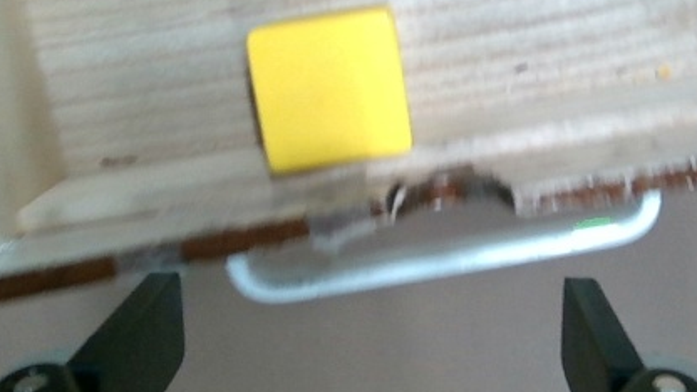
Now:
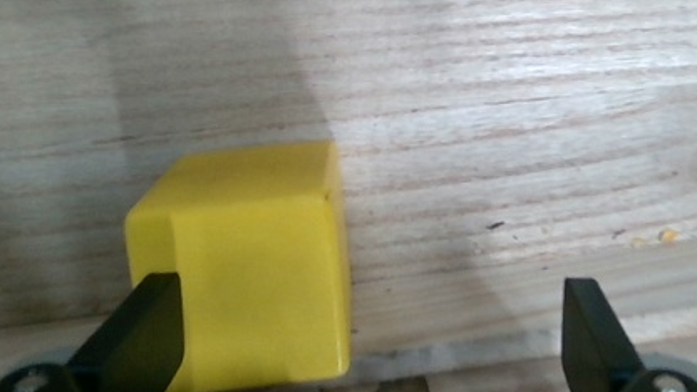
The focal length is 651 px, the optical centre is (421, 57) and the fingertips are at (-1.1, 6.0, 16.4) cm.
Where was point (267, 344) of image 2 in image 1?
[351, 124]
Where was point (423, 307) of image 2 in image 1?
[466, 124]
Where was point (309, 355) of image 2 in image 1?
[382, 132]
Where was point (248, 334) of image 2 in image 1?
[337, 117]
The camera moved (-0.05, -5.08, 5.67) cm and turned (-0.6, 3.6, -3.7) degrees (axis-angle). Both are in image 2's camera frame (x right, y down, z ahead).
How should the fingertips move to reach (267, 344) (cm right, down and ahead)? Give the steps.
Match in image 1: (351, 124)
Lens distortion: small
Without the rotation = (351, 124) rotated by (0.6, -3.6, 3.7) degrees = (305, 112)
Shift in y = 112 − 344 = -232 px
Pixels from centre = 112 − 57 = 55 px
Depth = (focal length × move down − pixels from centre × move ahead) ÷ shift = (651 × (-5.08) − 55 × 5.67) ÷ (-232) = (-3307.08 − 311.85) ÷ (-232) = -3618.93 ÷ (-232) = 15.6 cm
Right of the camera = (x − centre x) × depth ÷ focal length = (267 − 421) × 15.6 ÷ 651 = -3.7 cm
Down from the camera = (y − centre y) × depth ÷ focal length = (344 − 57) × 15.6 ÷ 651 = 6.9 cm
Offset = (right, down, depth) − fingertips = (-3.7, 6.9, 15.6) − (-1.1, 6.0, 16.4) = (-2.6, 0.9, -0.8) cm
Between the fingers? maybe
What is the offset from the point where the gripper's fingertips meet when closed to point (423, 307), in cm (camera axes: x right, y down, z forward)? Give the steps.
Match in image 1: (466, 124)
Lens distortion: small
Without the rotation = (466, 124) rotated by (0.6, -3.6, 3.7) degrees = (421, 118)
Shift in y = 118 − 307 = -189 px
Pixels from centre = 118 − 57 = 61 px
Depth = (focal length × move down − pixels from centre × move ahead) ÷ shift = (651 × (-5.08) − 61 × 5.67) ÷ (-189) = (-3307.08 − 345.87) ÷ (-189) = -3652.95 ÷ (-189) = 19.3 cm
Right of the camera = (x − centre x) × depth ÷ focal length = (423 − 421) × 19.3 ÷ 651 = 0.1 cm
Down from the camera = (y − centre y) × depth ÷ focal length = (307 − 57) × 19.3 ÷ 651 = 7.4 cm
Offset = (right, down, depth) − fingertips = (0.1, 7.4, 19.3) − (-1.1, 6.0, 16.4) = (1.2, 1.4, 2.9) cm
Between the fingers? no
